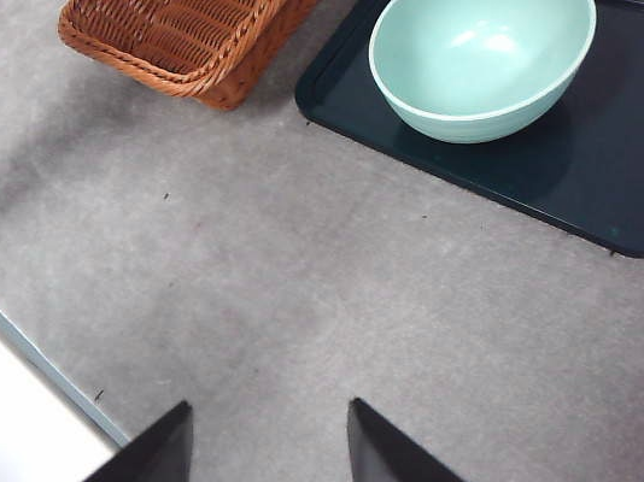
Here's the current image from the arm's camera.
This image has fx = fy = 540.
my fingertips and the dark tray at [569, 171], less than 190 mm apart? No.
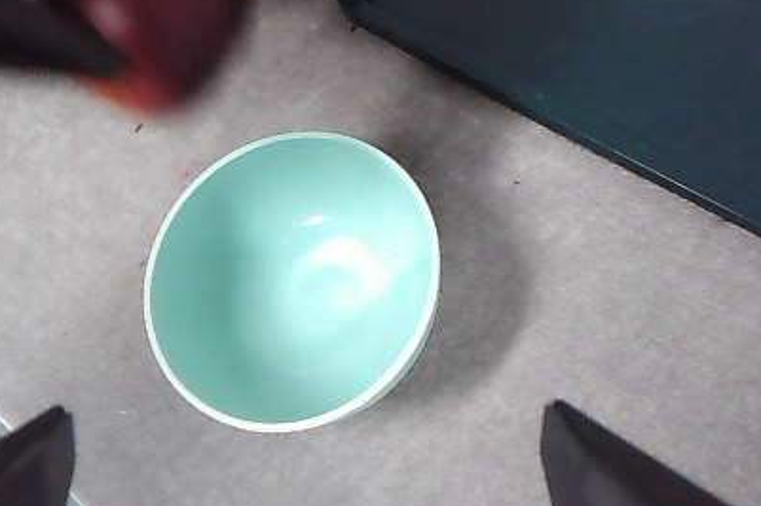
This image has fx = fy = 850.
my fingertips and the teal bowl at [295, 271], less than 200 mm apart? No.
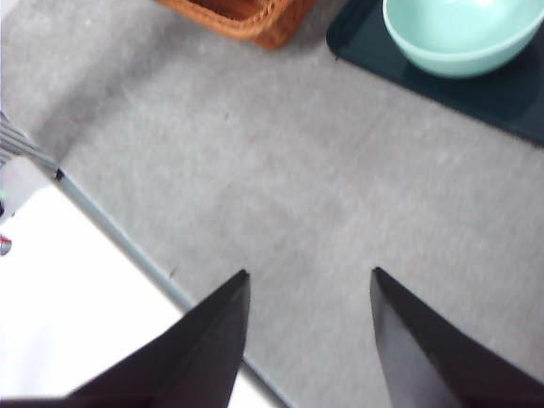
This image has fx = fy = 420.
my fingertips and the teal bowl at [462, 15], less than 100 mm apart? No.
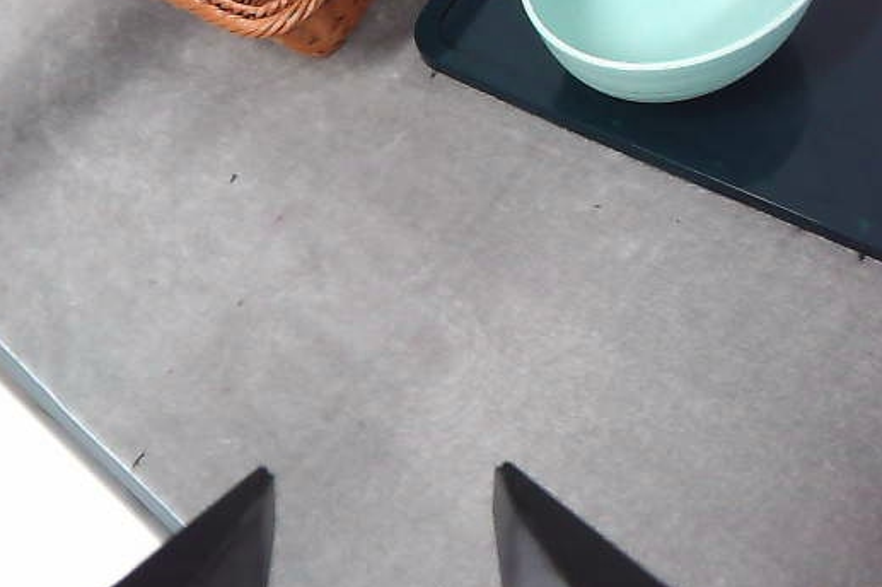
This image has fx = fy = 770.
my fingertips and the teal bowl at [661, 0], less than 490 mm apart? Yes.
